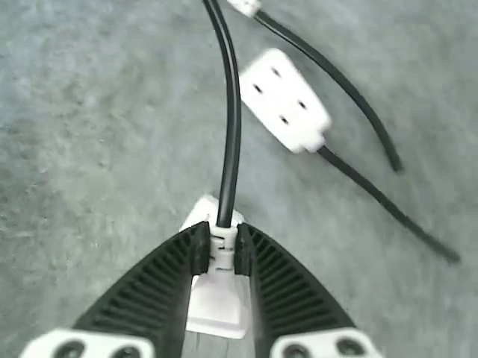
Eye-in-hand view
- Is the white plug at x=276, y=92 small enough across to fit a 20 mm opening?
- no
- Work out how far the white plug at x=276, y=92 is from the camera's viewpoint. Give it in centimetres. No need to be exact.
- Close to 17 cm.
